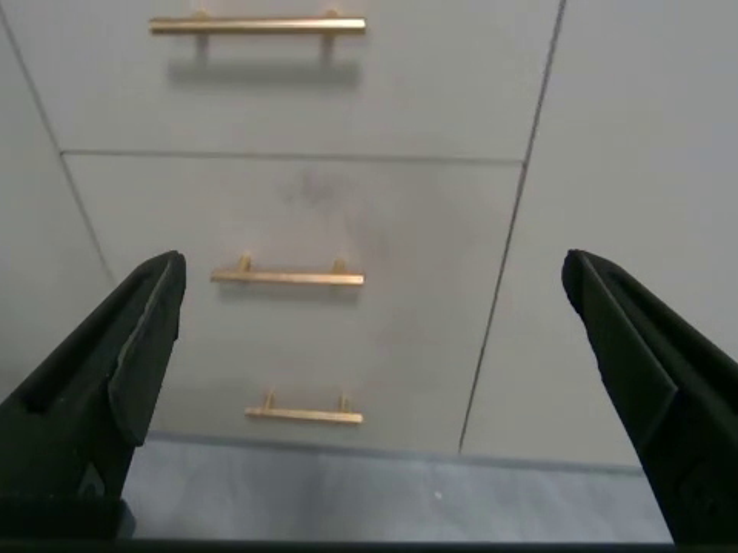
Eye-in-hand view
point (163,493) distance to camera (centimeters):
73
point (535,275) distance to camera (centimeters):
48
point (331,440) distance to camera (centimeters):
67
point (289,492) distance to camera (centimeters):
73
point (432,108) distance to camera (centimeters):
38
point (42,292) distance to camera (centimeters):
51
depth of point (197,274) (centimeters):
49
